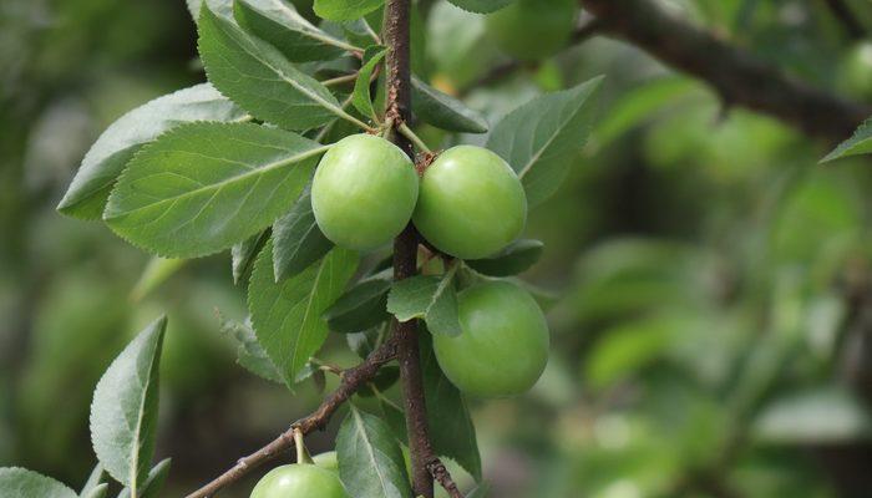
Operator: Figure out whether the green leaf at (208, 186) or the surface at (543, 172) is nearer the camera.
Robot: The green leaf at (208, 186)
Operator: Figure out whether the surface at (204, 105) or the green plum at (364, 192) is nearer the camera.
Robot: The green plum at (364, 192)
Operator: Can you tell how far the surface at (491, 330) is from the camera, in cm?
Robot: 46 centimeters
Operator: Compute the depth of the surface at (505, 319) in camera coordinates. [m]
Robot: 0.46 meters
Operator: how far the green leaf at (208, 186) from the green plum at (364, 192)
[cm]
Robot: 5 centimeters
